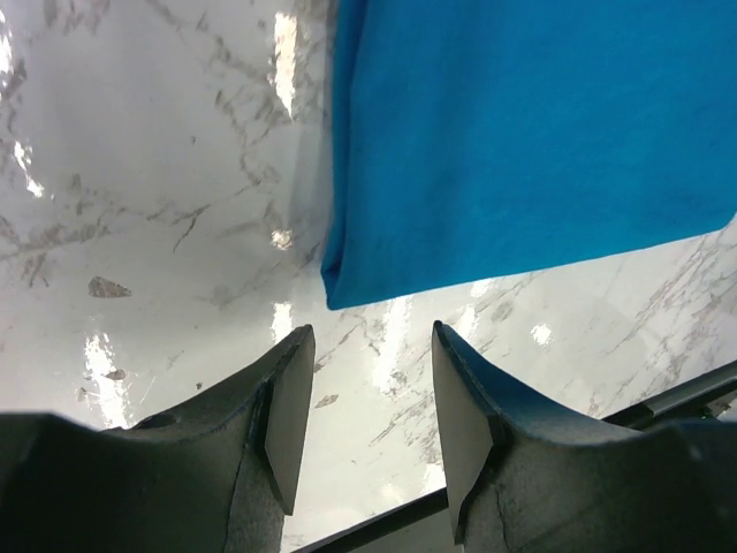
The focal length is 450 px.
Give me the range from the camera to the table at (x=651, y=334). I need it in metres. Approximately 0.325 m
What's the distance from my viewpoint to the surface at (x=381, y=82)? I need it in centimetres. Approximately 11.1 cm
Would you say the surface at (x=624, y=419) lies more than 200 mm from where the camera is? Yes
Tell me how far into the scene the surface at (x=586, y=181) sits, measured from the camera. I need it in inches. Approximately 6.5 in
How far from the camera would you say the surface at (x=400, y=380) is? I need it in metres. Approximately 0.215 m
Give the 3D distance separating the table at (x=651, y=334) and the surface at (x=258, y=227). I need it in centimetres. Approximately 30.9 cm
